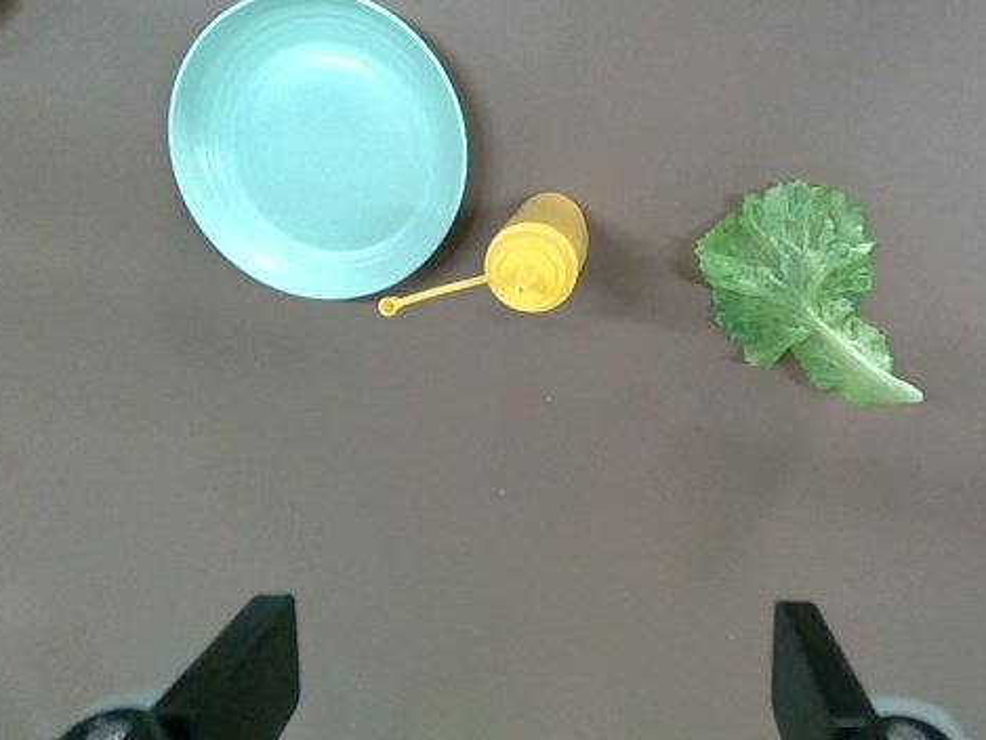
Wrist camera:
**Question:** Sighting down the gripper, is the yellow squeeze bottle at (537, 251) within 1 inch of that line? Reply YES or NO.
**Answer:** NO

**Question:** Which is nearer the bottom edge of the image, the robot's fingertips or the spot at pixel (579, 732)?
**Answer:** The spot at pixel (579, 732)

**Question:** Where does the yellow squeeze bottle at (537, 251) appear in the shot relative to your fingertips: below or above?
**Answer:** Above

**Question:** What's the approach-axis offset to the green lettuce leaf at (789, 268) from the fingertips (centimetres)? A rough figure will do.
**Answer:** 37 centimetres

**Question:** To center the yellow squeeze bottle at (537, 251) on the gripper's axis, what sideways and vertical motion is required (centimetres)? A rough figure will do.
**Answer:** Left: 2 centimetres and up: 7 centimetres

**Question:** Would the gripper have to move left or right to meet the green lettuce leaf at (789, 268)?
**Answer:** Right

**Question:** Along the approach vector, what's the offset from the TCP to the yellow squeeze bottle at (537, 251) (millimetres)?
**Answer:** 255 millimetres

